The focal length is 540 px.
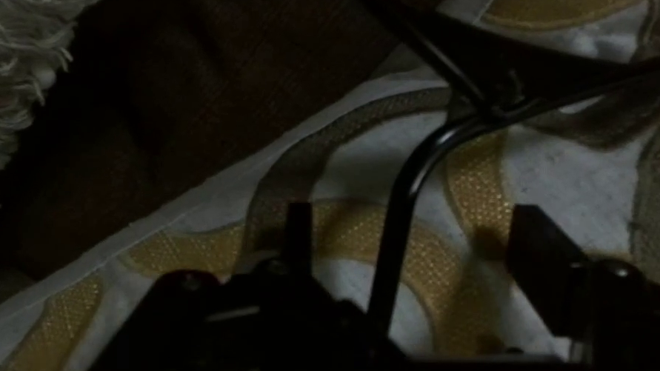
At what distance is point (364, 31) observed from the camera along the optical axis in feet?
0.889

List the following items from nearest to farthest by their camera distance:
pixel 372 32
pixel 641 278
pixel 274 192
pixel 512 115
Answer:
pixel 641 278, pixel 512 115, pixel 274 192, pixel 372 32

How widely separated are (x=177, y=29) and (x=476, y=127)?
0.654 ft

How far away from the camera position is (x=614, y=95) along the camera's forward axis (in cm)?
19.8

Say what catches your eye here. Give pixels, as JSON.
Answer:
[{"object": "black hanger", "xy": [400, 232]}]

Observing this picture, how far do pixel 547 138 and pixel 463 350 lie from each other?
0.257ft

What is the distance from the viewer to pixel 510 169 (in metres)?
0.186

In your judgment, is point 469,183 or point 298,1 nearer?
point 469,183

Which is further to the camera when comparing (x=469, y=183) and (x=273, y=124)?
(x=273, y=124)

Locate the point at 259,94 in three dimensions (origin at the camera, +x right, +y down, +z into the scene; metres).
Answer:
(-0.039, -0.050, 0.296)

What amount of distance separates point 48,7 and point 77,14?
10 mm

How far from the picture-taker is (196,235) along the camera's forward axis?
0.170m

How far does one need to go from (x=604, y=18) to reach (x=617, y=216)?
79mm

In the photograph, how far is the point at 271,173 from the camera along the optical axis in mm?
182

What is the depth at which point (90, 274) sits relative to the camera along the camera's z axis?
0.572 feet

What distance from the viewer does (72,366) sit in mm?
150

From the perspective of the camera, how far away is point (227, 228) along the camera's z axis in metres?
0.168

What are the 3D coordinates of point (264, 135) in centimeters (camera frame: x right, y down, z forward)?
(-3.7, -2.9, 30.6)
